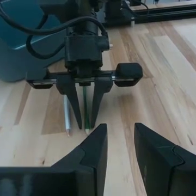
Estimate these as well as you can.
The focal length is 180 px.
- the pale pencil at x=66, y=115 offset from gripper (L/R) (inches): left: 3.0
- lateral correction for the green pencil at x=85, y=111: left
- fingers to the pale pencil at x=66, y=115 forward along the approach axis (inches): 7.1
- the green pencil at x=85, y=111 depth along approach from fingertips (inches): 7.4
